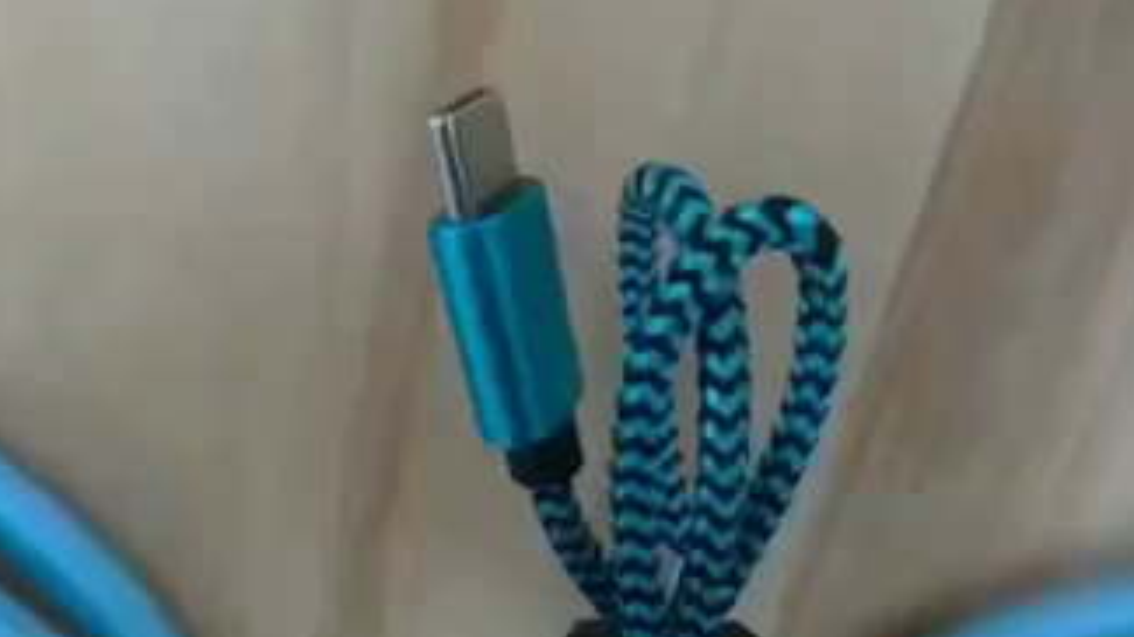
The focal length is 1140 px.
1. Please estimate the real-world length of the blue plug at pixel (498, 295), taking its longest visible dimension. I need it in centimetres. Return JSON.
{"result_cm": 3.2}
